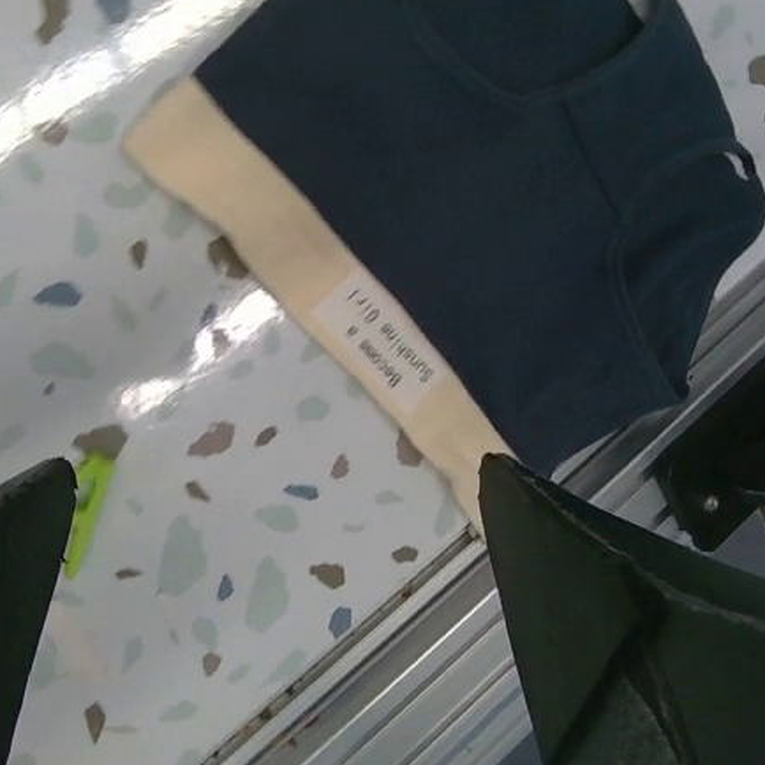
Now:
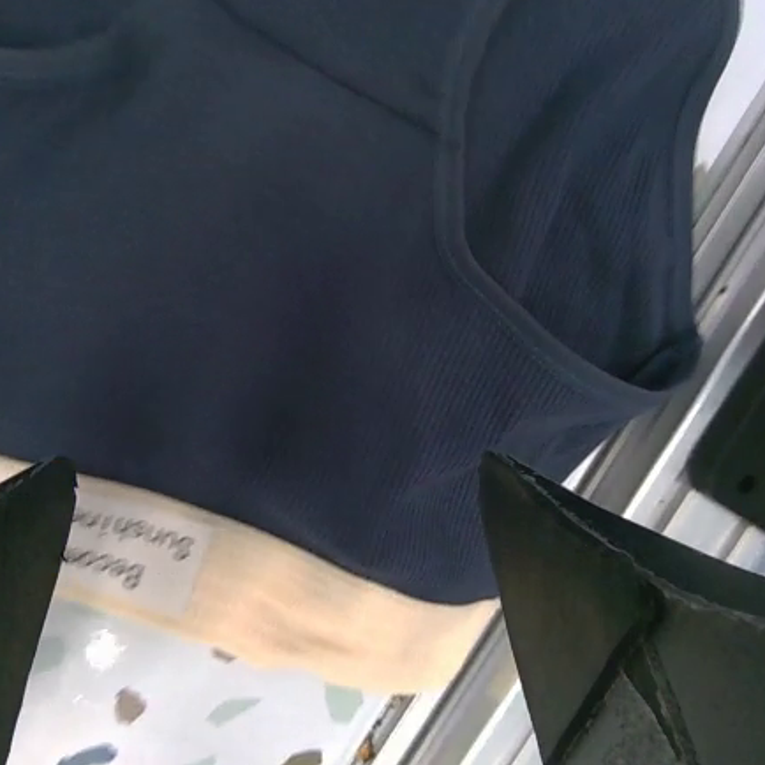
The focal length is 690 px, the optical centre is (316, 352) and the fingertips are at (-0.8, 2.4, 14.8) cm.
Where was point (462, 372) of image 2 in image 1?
[593, 341]
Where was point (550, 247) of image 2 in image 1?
[649, 301]
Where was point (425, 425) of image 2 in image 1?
[565, 361]
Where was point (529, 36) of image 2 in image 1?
[675, 192]
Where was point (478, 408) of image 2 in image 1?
[594, 364]
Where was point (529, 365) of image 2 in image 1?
[628, 352]
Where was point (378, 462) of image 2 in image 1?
[538, 370]
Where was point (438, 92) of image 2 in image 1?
[628, 199]
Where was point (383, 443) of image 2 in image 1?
[544, 361]
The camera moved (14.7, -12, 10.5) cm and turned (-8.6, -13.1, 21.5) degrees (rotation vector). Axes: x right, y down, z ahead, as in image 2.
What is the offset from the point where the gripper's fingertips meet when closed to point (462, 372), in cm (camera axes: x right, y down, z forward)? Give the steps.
Match in image 1: (593, 341)
Lens distortion: small
Without the rotation = (593, 341) rotated by (8.6, 13.1, -21.5) degrees = (756, 80)
Disparity in x = 756 − 462 = 294 px
Pixels from centre = 756 − 316 = 440 px
Depth = (focal length × move right − pixels from centre × move ahead) / disparity = (690 × 14.7 − 440 × 10.5) / 294 = (10143 − 4620) / 294 = 5523 / 294 = 18.8 cm
Right of the camera = (x − centre x) × depth / focal length = (462 − 316) × 18.8 / 690 = 4.0 cm
Down from the camera = (y − centre y) × depth / focal length = (372 − 352) × 18.8 / 690 = 0.5 cm
From the fingertips = (right, down, depth) − fingertips = (4.0, 0.5, 18.8) − (-0.8, 2.4, 14.8) = (4.8, -1.9, 4.0) cm
Between the fingers? no
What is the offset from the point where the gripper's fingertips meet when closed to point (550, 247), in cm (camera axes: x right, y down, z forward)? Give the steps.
Match in image 1: (649, 301)
Lens distortion: small
Without the rotation = (649, 301) rotated by (8.6, 13.1, -21.5) degrees = (813, 4)
Disparity in x = 813 − 550 = 263 px
Pixels from centre = 813 − 316 = 497 px
Depth = (focal length × move right − pixels from centre × move ahead) / disparity = (690 × 14.7 − 497 × 10.5) / 263 = (10143 − 5218.5) / 263 = 4924.5 / 263 = 18.7 cm
Right of the camera = (x − centre x) × depth / focal length = (550 − 316) × 18.7 / 690 = 6.3 cm
Down from the camera = (y − centre y) × depth / focal length = (247 − 352) × 18.7 / 690 = -2.8 cm
From the fingertips = (right, down, depth) − fingertips = (6.3, -2.8, 18.7) − (-0.8, 2.4, 14.8) = (7.1, -5.2, 3.9) cm
Between the fingers? no
